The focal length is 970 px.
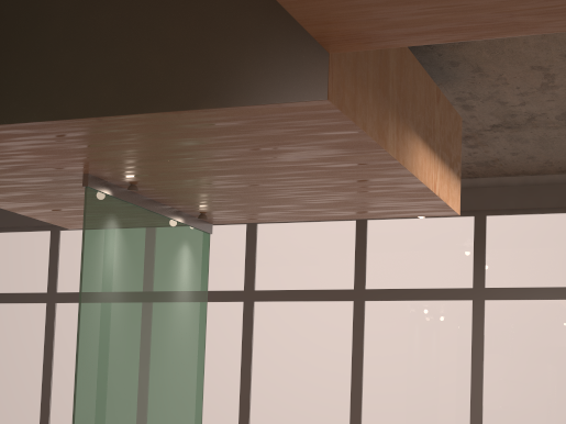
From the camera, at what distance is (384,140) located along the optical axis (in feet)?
14.0

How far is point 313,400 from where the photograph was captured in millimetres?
8084

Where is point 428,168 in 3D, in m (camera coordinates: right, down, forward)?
(0.74, -0.22, 4.94)

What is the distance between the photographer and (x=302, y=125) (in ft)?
13.1

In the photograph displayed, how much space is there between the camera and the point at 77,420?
4796 mm

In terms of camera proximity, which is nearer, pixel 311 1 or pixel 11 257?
pixel 311 1

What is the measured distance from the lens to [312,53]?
12.2ft

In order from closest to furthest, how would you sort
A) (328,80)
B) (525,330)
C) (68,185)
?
(328,80) < (68,185) < (525,330)

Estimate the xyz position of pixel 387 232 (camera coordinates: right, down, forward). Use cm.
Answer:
(87, 17, 812)

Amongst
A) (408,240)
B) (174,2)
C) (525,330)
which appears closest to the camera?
(174,2)

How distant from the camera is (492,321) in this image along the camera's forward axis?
25.0 feet

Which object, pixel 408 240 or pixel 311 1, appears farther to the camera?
pixel 408 240

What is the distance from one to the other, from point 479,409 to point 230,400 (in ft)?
7.25

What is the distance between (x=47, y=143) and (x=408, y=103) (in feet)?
5.41

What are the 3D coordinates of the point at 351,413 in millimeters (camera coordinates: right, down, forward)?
(559, 1670, 7924)

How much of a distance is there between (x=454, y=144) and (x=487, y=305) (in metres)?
2.54

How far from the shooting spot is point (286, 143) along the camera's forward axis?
4256 mm

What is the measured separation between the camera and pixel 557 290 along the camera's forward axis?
7.45 m

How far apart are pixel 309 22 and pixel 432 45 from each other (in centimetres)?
191

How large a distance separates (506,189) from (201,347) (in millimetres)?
3063

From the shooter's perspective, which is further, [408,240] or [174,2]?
[408,240]

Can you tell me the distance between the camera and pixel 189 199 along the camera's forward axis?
550 centimetres

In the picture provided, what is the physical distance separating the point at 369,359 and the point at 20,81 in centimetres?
450
